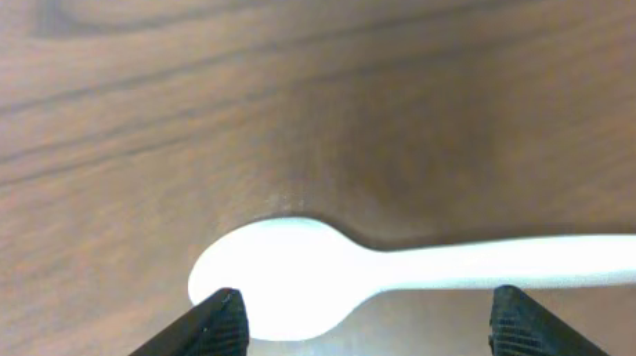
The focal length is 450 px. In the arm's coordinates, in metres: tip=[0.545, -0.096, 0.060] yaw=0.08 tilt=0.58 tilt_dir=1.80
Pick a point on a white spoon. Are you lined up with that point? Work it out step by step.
White spoon: pixel (304, 273)
Where the gripper would land: (378, 284)
Error right in the image ≈ -0.026 m
Error up in the image ≈ 0.003 m
Image right, in the arm's axes = (cos(yaw), sin(yaw)) = (cos(0.08), sin(0.08)) = (0.997, 0.080)
Image up, in the arm's axes = (-sin(yaw), cos(yaw)) = (-0.080, 0.997)
Move = error right · image right + error up · image up = -0.026 · (0.997, 0.080) + 0.003 · (-0.080, 0.997) = (-0.026, 0.001) m
Goal = tip + move = (0.545, -0.096) + (-0.026, 0.001) = (0.519, -0.095) m
Length of the move = √((-0.026)² + 0.001²) = 0.026 m
Lined up (within 0.02 m)? 0.026 ≥ 0.02, so no
